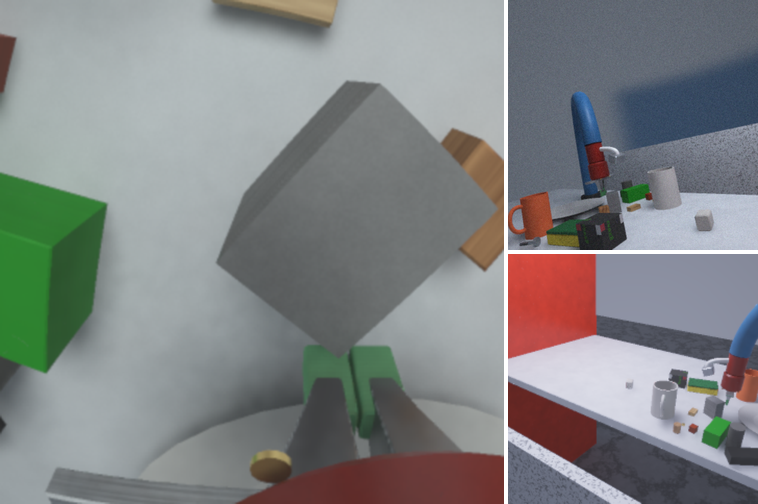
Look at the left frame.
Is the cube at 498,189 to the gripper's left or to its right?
Right for the cube at 498,189.

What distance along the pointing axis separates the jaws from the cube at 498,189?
Estimated 21mm.

